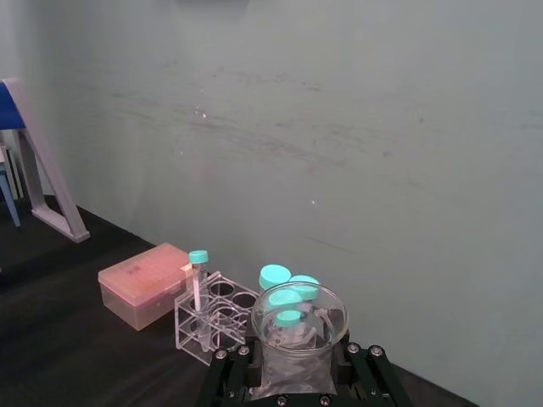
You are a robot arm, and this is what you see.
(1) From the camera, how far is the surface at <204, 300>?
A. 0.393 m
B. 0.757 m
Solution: A
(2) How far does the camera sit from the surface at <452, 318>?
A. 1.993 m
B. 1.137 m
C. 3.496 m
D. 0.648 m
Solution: D
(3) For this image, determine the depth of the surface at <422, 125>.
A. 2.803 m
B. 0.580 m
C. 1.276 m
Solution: B
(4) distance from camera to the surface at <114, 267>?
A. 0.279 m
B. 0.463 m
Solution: B
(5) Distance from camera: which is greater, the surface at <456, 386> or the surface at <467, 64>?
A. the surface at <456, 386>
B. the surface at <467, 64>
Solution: A
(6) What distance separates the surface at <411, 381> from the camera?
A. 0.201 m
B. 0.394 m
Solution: B
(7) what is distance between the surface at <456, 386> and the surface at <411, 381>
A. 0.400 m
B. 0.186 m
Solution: A
